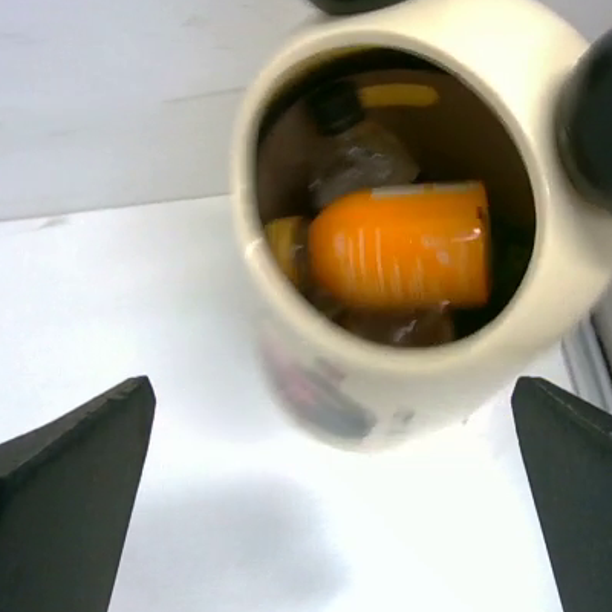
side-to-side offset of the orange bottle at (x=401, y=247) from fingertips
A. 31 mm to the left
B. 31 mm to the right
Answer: B. 31 mm to the right
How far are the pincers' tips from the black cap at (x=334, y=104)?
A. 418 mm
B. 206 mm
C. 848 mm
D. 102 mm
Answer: B. 206 mm
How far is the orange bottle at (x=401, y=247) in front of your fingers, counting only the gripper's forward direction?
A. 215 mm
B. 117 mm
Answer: B. 117 mm
